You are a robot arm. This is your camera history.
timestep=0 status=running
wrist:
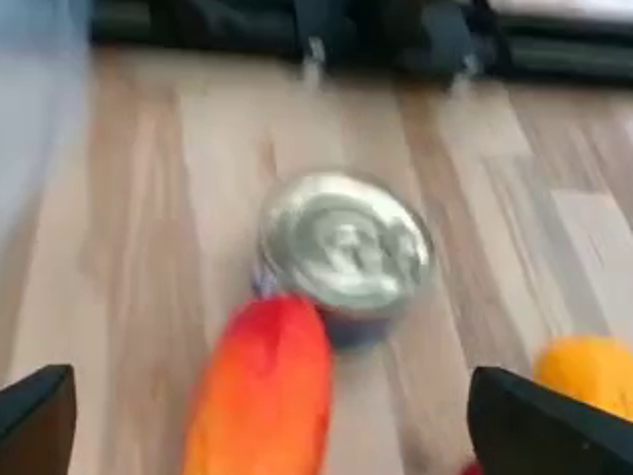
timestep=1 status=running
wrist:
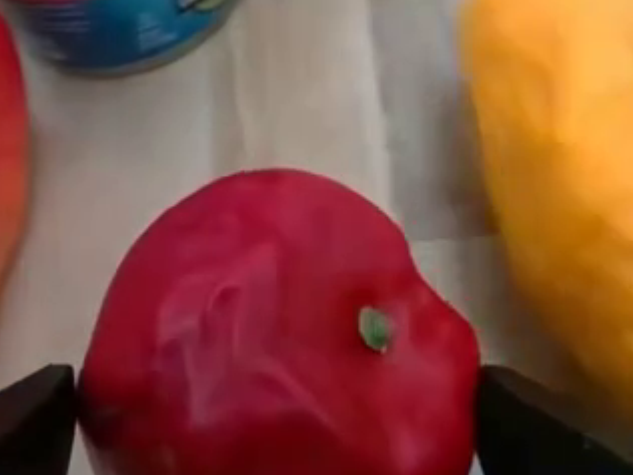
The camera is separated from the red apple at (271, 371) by 3.3 inches.
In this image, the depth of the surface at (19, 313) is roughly 6.1 inches.
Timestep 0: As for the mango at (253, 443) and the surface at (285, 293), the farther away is the surface at (285, 293).
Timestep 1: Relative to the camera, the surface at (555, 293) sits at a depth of 4.8 inches.
